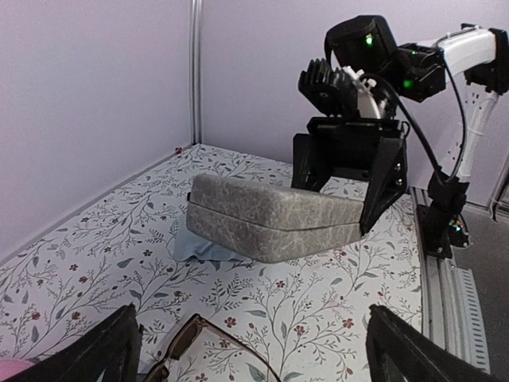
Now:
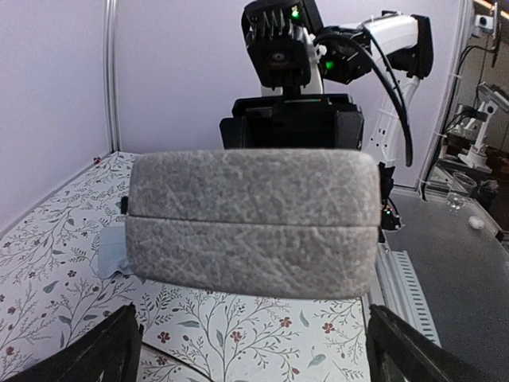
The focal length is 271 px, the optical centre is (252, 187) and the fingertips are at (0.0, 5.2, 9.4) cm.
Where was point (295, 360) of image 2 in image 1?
[351, 360]
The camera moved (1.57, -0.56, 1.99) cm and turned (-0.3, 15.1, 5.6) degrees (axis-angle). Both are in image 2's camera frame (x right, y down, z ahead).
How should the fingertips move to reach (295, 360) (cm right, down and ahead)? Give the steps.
Match in image 1: (351, 360)
Lens distortion: too large to triangulate
Depth by eye ~ 29.6 cm
Right of the camera ~ 5.5 cm
Down from the camera ~ 22.1 cm
Offset = (right, down, depth) - fingertips = (5.5, 22.1, 29.6) - (0.0, 5.2, 9.4) = (5.5, 16.9, 20.2) cm
Between the fingers? no
